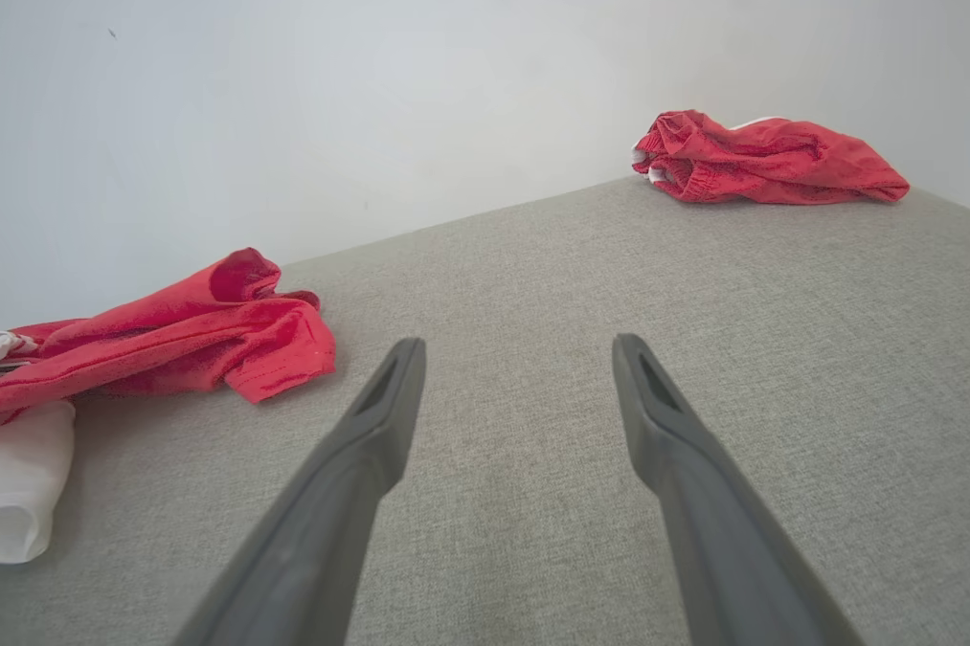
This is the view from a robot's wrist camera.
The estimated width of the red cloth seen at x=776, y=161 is six centimetres.
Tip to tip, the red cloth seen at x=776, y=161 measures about nineteen centimetres.
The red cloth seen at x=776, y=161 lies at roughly thirty-two centimetres from the camera.
